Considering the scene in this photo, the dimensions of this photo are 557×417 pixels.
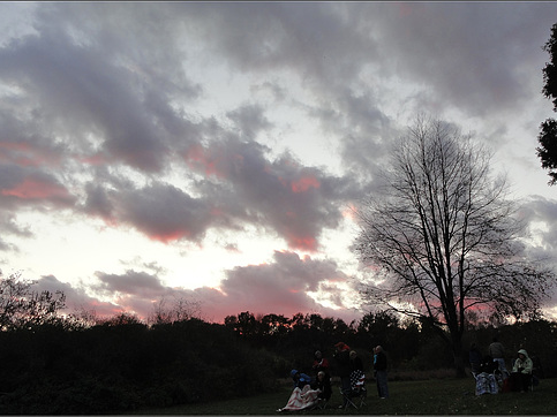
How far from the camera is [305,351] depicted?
170 feet

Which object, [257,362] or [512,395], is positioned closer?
[512,395]

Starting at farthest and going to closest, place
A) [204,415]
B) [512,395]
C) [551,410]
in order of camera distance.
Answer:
[204,415]
[512,395]
[551,410]

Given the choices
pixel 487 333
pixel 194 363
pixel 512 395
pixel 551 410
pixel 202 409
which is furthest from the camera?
pixel 487 333

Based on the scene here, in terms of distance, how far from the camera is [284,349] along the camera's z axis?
69.9m

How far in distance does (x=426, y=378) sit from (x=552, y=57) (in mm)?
21070

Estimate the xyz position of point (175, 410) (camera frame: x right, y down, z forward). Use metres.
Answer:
(-4.17, 8.25, 18.21)

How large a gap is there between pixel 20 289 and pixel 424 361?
38.0 meters

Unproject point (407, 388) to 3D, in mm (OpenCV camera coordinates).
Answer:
(5944, 8291, 20130)

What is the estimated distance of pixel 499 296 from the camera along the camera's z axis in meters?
24.2

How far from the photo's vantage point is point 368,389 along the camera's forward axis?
2224 centimetres

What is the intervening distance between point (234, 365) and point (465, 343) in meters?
31.7

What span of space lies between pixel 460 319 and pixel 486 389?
38.0 ft

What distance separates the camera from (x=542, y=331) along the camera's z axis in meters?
23.7

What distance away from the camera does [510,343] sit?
26374 mm

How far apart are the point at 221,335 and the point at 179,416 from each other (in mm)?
10947

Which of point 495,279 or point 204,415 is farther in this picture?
point 495,279

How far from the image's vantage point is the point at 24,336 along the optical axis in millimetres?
18652

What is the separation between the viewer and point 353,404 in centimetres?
1358

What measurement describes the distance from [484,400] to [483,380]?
1391mm

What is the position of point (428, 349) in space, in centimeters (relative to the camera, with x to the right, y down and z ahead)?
(1610, 1514, 4689)

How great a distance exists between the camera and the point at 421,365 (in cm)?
4615

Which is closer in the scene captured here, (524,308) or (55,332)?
(55,332)
